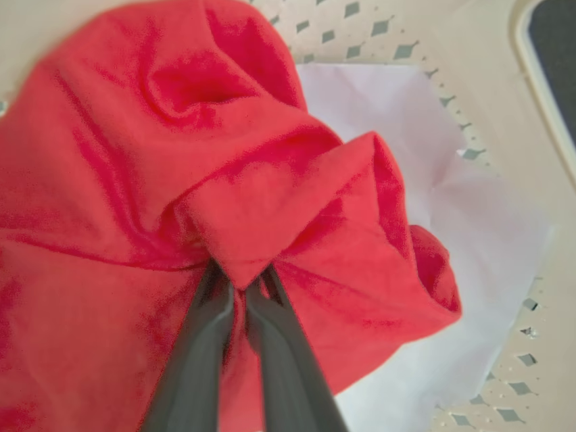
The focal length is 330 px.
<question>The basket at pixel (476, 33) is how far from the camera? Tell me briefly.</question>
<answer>0.115 m from the camera.</answer>
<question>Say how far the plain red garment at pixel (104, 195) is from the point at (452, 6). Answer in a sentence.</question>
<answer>The distance is about 0.124 m.</answer>
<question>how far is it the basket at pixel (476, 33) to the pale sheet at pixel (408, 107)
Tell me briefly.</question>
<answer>0.035 m or so.</answer>
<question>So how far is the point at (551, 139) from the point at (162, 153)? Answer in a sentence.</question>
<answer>It comes to 0.128 m.</answer>
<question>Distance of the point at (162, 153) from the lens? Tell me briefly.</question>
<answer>0.092 m or so.</answer>
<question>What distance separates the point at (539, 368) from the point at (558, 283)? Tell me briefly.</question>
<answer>Roughly 0.038 m.</answer>
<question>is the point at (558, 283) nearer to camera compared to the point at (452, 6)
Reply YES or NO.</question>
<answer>NO</answer>
